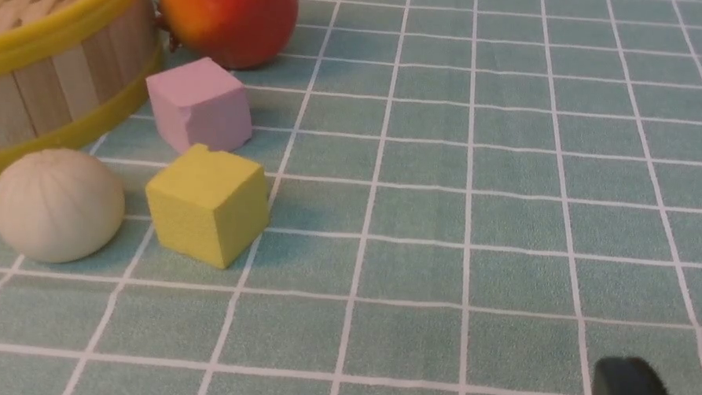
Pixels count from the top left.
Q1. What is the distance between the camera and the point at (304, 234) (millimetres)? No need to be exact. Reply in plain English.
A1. Relative to the camera, the point at (304, 234) sits at a depth of 332 millimetres.

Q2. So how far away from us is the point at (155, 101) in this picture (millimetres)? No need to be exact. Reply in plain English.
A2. By my estimate, the point at (155, 101) is 372 millimetres from the camera.

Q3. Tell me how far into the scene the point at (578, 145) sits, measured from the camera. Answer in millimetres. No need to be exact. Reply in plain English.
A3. In camera coordinates, the point at (578, 145) has a depth of 382 millimetres.

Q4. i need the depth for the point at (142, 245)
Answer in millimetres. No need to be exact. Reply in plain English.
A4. The camera sees the point at (142, 245) at a depth of 328 millimetres.

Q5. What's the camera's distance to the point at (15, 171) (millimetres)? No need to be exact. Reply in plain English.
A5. From where the picture was taken, the point at (15, 171) is about 310 millimetres away.

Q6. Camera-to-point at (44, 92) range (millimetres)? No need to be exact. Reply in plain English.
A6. By my estimate, the point at (44, 92) is 358 millimetres from the camera.

